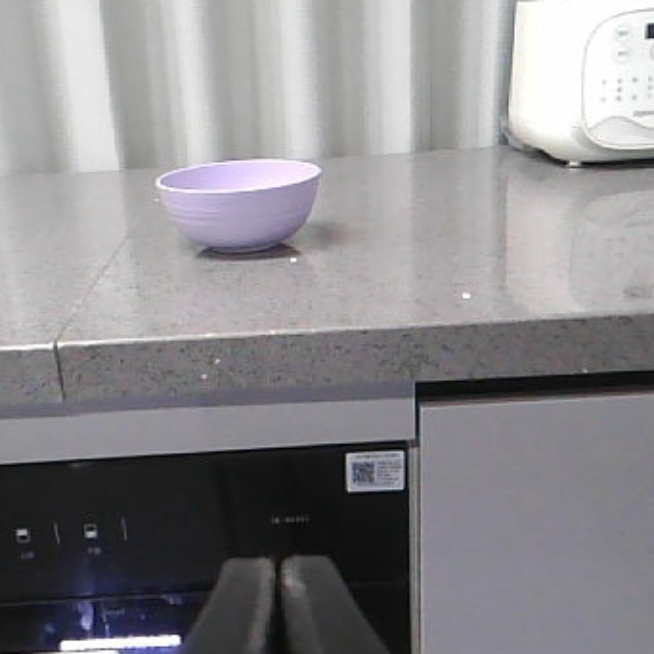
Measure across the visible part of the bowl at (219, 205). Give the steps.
Physical span ≈ 11.4 cm
Opposite edges: (165, 205), (312, 205)
Apparent span = 312 - 165 = 147 px
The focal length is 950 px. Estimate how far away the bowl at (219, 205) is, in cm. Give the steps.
Depth = focal length · physical span / apparent span = 950 · 11.4 / 147 = 73.7 cm
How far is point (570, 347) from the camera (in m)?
0.60
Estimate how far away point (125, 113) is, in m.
1.16
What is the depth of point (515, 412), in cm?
62.7
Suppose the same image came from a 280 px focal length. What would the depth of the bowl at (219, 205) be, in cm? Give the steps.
Depth = focal length · physical span / apparent span = 280 · 11.4 / 147 = 21.7 cm
